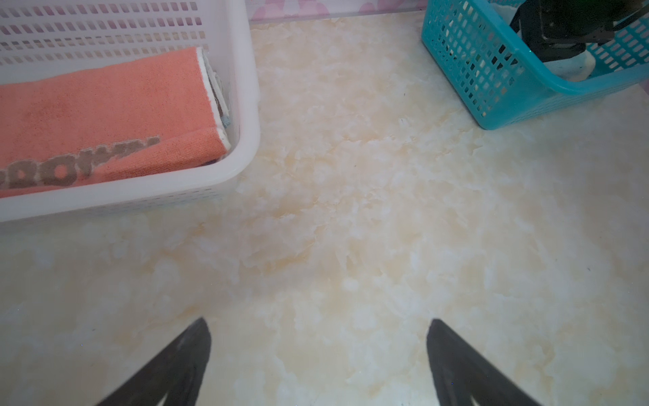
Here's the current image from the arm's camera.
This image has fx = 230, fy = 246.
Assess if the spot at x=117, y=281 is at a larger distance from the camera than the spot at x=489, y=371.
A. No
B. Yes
B.
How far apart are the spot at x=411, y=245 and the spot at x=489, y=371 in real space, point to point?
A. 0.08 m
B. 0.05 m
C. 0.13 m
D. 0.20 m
D.
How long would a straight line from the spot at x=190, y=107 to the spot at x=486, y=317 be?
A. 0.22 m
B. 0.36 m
B.
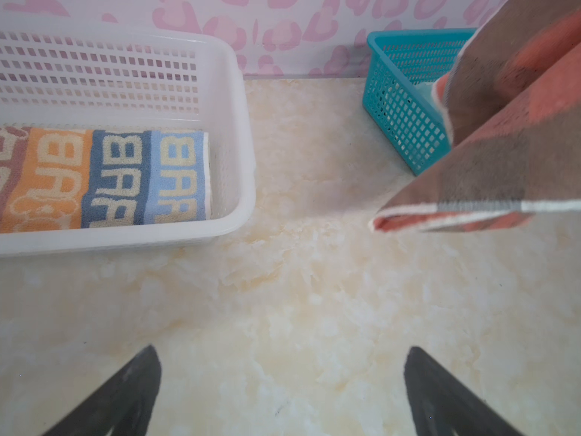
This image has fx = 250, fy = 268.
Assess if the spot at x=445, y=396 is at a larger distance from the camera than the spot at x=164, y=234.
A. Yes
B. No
B.
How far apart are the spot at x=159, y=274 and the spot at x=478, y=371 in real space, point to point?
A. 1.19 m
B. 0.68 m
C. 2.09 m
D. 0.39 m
D.
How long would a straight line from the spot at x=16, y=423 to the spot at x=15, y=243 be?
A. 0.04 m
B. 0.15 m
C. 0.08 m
B.
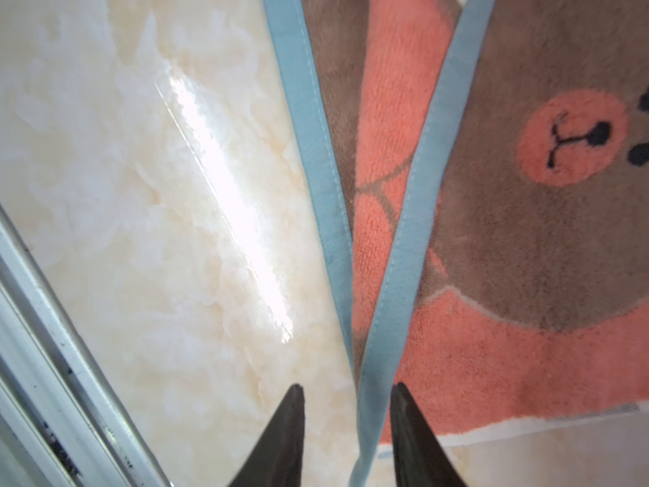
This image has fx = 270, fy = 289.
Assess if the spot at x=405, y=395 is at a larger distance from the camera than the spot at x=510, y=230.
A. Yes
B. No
B.
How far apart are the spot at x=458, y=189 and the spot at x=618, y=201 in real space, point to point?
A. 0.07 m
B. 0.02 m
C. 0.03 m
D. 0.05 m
A.
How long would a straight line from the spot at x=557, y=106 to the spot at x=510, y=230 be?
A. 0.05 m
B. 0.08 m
A.
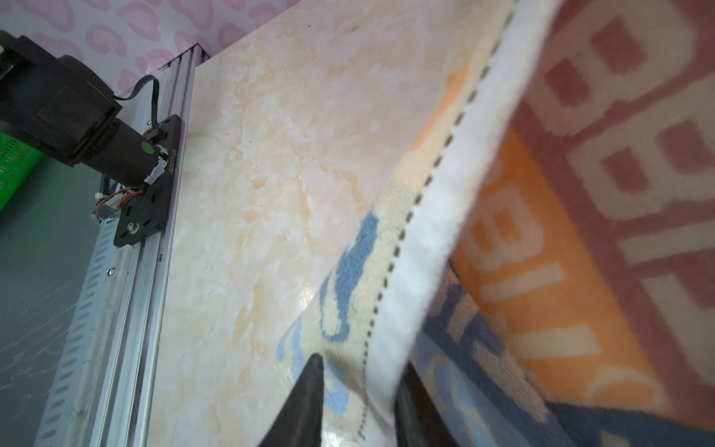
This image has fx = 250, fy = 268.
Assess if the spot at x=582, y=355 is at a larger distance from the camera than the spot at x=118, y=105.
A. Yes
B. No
B.
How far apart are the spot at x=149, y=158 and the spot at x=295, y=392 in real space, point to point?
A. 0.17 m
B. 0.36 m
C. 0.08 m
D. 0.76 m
B.
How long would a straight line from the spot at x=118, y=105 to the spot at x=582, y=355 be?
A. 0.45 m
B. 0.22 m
A.
